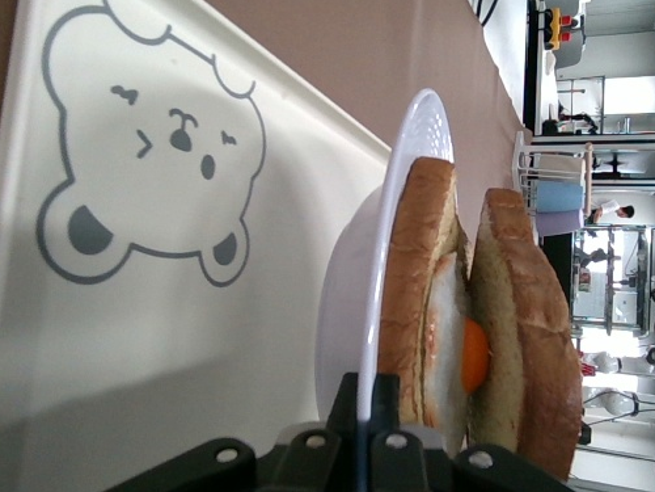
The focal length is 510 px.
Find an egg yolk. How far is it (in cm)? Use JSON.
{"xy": [473, 356], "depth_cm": 20.4}
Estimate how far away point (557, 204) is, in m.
1.22
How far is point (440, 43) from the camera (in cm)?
58.5
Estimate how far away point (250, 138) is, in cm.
24.9
